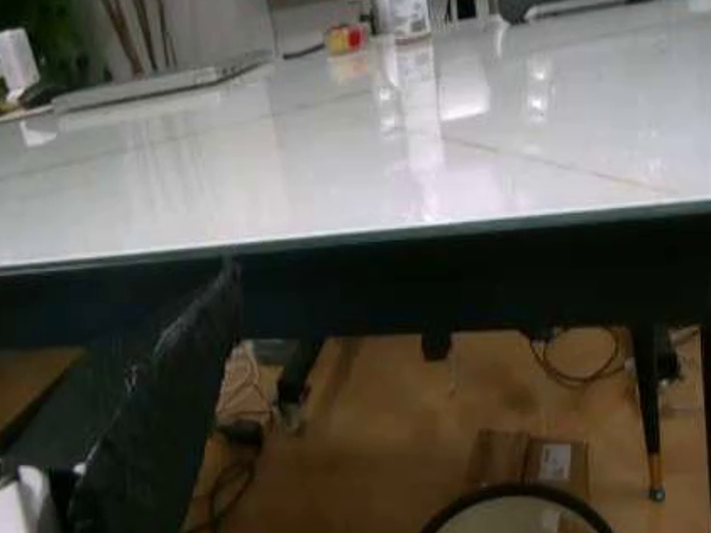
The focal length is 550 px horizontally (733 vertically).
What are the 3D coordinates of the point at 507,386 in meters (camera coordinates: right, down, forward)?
(0.425, 0.250, 1.489)

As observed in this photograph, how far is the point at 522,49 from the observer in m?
0.54

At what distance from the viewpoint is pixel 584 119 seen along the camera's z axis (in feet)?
0.99

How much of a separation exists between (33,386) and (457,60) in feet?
6.84

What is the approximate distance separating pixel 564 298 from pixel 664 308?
0.129 feet

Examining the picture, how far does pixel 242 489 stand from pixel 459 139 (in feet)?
4.07

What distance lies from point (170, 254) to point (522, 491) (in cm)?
46.8

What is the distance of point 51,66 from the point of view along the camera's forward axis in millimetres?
2825

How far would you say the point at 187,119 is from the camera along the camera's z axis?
1.966ft

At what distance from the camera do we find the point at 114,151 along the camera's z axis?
537mm

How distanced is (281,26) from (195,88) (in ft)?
6.58

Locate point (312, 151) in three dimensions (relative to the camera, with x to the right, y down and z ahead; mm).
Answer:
(-28, -59, 380)

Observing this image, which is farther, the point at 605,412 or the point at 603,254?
the point at 605,412

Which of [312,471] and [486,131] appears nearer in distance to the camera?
[486,131]

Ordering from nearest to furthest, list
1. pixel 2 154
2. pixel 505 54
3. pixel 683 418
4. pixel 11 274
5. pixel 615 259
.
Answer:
pixel 615 259 → pixel 11 274 → pixel 505 54 → pixel 2 154 → pixel 683 418

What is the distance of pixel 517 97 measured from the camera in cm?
38.3

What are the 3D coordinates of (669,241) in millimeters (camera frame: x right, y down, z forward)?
(120, -7, 198)

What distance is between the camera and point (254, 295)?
27.1 cm

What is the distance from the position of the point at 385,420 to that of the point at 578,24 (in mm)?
1039

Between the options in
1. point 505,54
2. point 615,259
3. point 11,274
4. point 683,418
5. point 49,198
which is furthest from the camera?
point 683,418

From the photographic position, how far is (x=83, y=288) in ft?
1.00

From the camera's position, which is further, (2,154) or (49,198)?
(2,154)

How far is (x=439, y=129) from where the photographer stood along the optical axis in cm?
35.3
